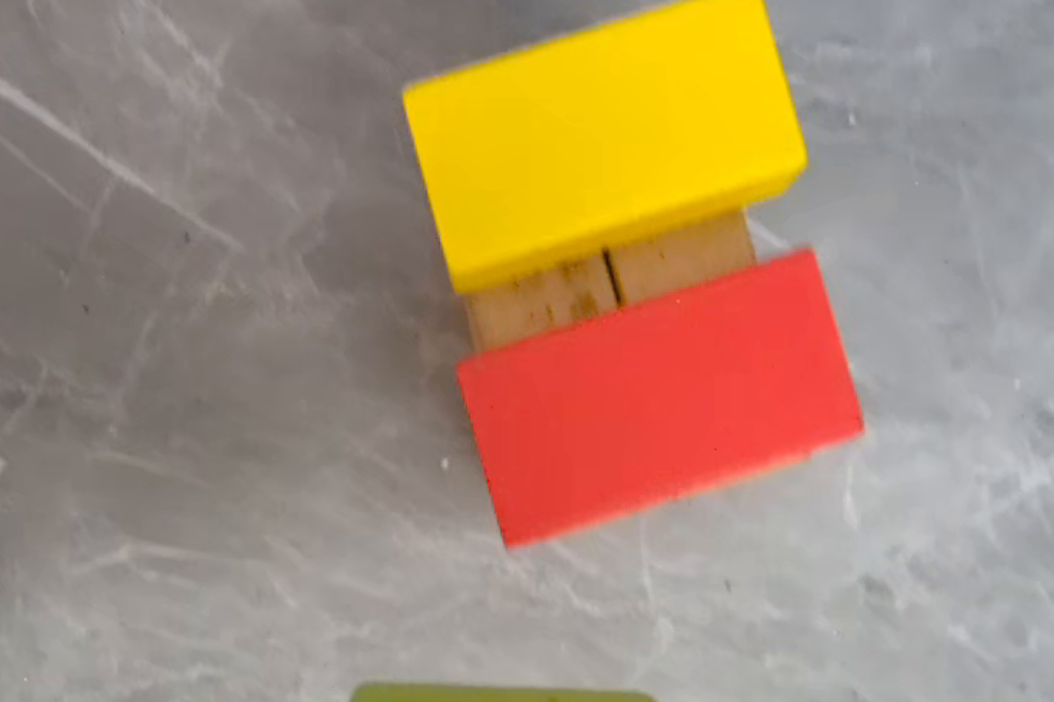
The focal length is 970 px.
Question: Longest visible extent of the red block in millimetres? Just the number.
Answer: 59

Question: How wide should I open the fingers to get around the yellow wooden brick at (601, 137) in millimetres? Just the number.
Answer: 32

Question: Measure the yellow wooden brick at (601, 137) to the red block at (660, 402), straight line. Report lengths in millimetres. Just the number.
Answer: 40

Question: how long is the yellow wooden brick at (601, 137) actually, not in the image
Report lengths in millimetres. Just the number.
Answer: 59

